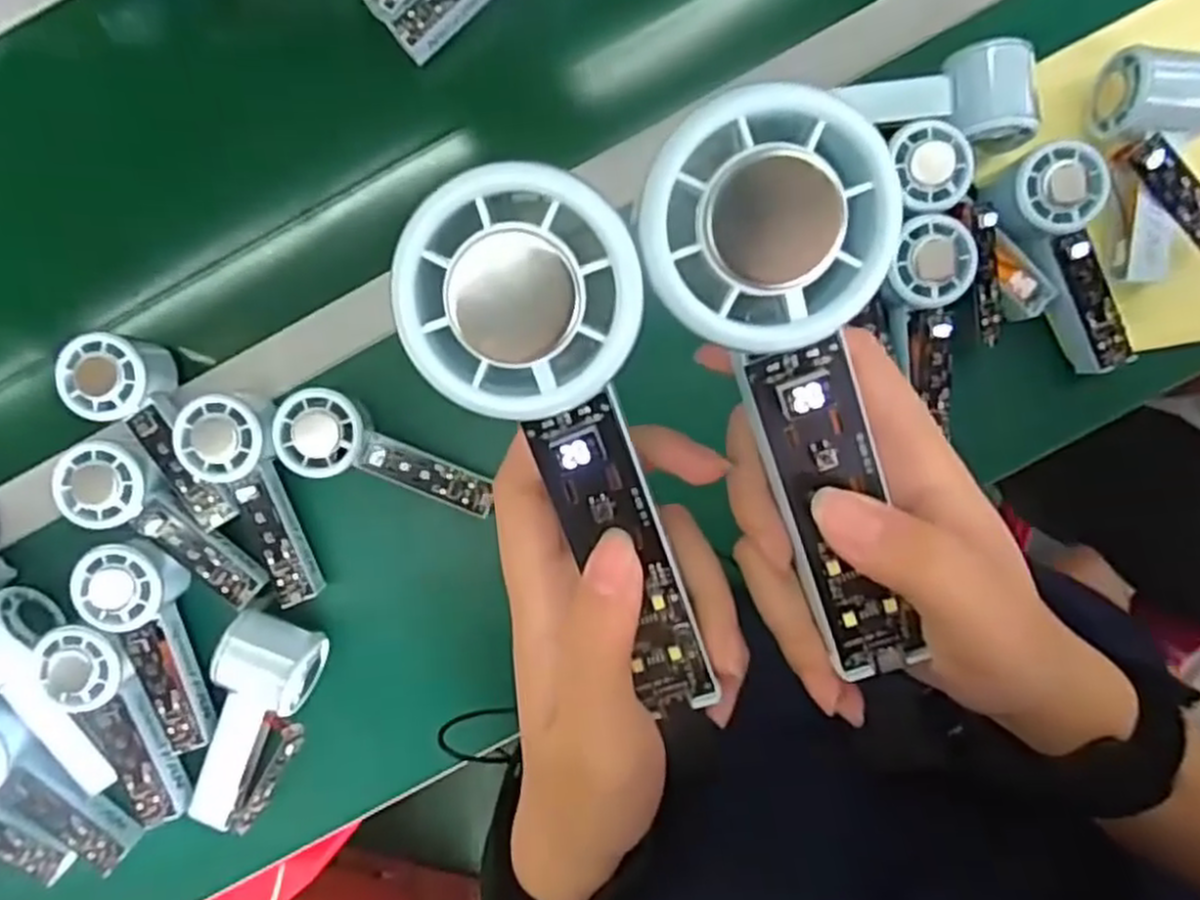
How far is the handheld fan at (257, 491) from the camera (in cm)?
53.3
